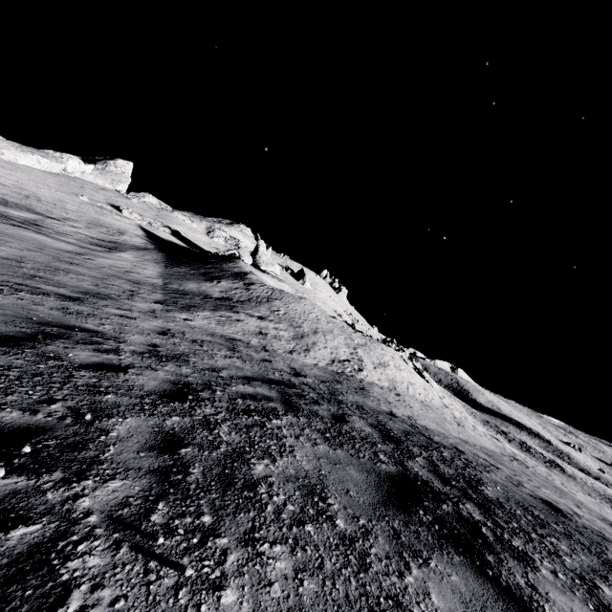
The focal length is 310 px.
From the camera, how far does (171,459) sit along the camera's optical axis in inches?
99.4

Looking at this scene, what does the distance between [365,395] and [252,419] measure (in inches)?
279

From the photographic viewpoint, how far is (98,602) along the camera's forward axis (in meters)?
1.28

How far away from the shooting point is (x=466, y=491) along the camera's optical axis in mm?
4504

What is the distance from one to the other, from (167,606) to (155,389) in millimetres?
2928

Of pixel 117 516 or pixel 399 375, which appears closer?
pixel 117 516

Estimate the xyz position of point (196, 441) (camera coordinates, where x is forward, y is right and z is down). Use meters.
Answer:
(2.99, -1.07, 1.32)

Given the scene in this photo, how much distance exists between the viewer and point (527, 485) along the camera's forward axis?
7.21 meters

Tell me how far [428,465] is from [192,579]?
4679mm

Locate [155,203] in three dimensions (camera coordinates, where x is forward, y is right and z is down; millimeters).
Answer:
(45719, -22502, -15359)

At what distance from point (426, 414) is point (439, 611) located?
478 inches

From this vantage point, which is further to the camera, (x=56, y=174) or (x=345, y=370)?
(x=56, y=174)

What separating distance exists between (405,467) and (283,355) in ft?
25.8

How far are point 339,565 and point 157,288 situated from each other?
45.9 ft

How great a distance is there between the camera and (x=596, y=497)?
46.2 m

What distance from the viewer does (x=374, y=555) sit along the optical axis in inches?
89.2

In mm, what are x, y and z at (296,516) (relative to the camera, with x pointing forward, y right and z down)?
(2377, -71, 1638)

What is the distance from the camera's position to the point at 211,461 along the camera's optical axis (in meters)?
2.73

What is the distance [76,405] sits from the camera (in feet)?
9.27

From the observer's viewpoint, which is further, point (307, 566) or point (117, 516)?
point (307, 566)

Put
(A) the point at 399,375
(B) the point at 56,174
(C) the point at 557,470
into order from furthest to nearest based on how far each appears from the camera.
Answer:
(C) the point at 557,470, (B) the point at 56,174, (A) the point at 399,375

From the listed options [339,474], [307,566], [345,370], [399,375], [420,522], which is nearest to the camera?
[307,566]

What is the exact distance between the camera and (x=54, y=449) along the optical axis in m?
2.12
